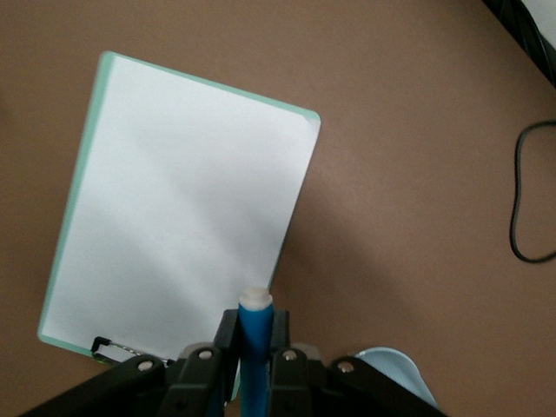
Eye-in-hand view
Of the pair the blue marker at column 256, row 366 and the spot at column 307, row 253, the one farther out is the spot at column 307, row 253.
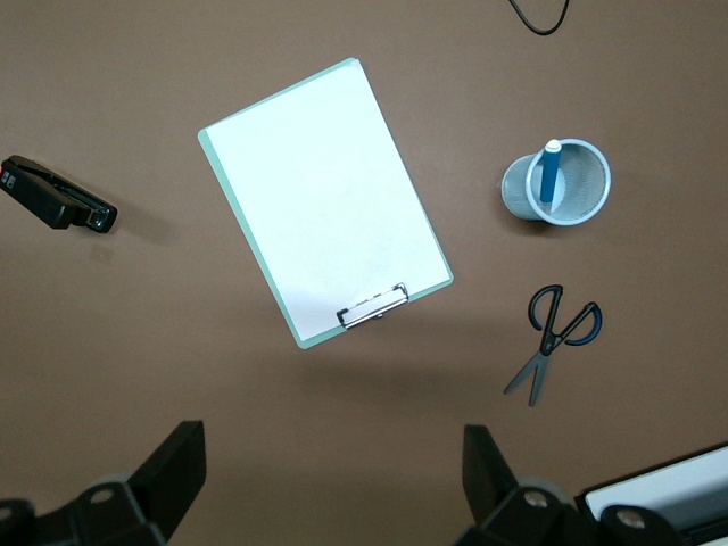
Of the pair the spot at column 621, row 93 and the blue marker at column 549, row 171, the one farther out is the spot at column 621, row 93.
